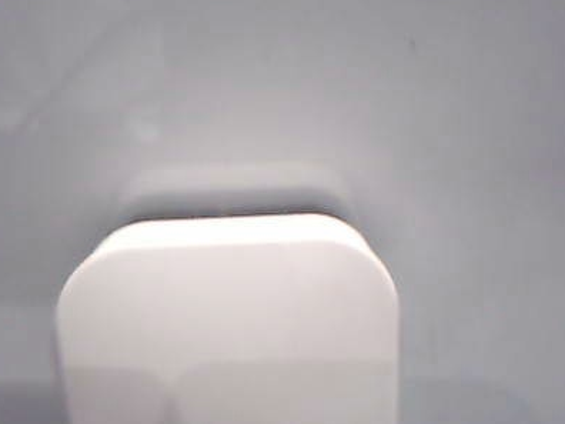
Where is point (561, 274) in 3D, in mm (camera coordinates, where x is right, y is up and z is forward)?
(68, -15, 155)

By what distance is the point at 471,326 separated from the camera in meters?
0.16

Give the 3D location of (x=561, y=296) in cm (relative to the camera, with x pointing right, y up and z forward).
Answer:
(6.8, -2.1, 15.6)

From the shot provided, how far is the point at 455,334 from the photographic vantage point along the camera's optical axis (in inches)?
6.17

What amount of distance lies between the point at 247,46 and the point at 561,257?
0.292 feet

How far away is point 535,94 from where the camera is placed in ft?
0.48

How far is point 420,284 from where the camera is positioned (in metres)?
0.15

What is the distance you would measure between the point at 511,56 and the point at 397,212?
4.3cm

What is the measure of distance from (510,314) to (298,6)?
3.45 inches

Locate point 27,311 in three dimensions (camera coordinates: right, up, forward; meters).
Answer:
(-0.059, -0.023, 0.154)

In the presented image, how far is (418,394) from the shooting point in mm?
161

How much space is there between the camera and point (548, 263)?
15.4 cm

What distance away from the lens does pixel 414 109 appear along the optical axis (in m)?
0.15

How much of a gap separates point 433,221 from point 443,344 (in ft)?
0.10

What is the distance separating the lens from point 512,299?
6.11 inches

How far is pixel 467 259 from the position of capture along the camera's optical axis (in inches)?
6.03

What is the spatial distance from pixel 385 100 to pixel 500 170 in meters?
0.03

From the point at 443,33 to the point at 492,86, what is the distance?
0.02 metres
